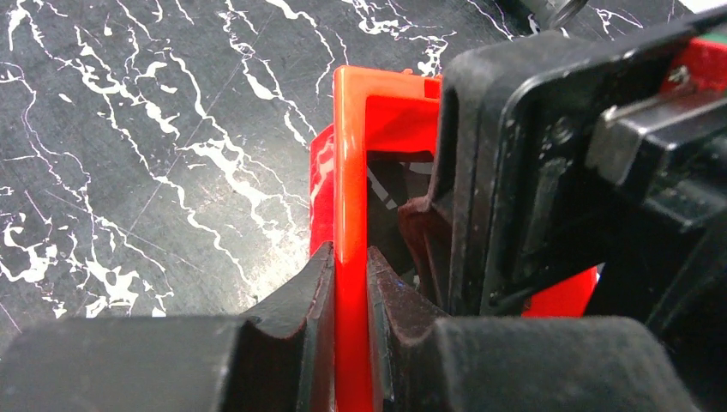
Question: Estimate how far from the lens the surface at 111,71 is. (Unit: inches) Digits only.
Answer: 10.3

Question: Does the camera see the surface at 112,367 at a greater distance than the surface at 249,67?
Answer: No.

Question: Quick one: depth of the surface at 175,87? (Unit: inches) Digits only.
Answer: 10.4

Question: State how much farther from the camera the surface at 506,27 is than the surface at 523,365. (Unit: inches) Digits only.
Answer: 10.7

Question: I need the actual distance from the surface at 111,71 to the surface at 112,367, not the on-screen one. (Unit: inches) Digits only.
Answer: 11.9

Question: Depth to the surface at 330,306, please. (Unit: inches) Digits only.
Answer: 4.1

